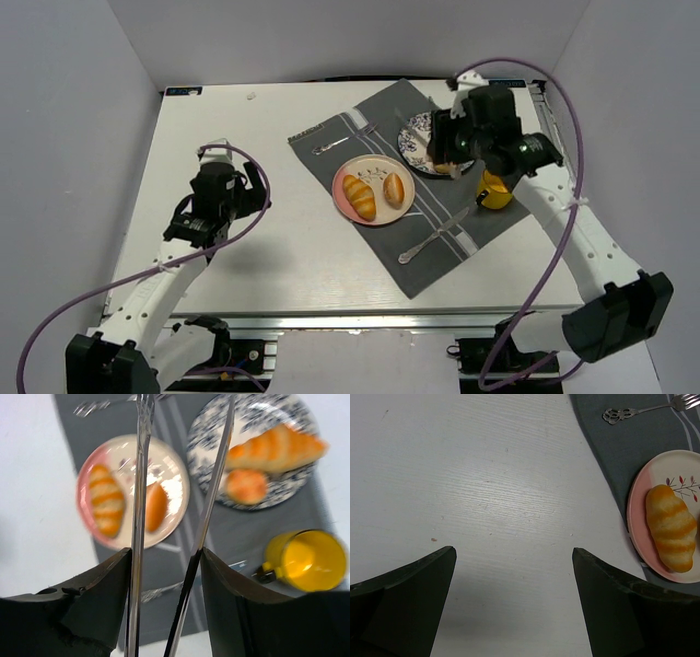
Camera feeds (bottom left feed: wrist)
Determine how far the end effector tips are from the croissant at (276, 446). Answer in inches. 10.4 inches.
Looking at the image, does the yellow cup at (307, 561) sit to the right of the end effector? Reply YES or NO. YES.
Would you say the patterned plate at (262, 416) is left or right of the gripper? Right.
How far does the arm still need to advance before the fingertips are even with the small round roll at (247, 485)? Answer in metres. 0.186 metres.
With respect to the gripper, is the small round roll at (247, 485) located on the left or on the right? Right.
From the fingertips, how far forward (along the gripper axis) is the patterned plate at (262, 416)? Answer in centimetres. 31.3 centimetres.
